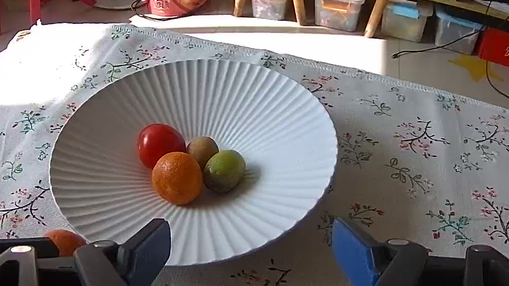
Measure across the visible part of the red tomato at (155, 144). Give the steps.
Real size ≈ 3.5 cm
Edge pixels: (138, 153), (179, 132)
Size in pixels = √((179 − 138)² + (153 − 132)²) = 46 px
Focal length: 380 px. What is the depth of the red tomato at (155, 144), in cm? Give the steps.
Depth = focal length × real size / size in pixels = 380 × 3.5 / 46 = 28.9 cm
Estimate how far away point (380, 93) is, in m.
0.382
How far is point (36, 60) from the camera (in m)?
0.423
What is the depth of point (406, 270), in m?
0.078
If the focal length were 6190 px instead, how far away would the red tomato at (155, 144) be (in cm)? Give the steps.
Depth = focal length × real size / size in pixels = 6190 × 3.5 / 46 = 471.0 cm
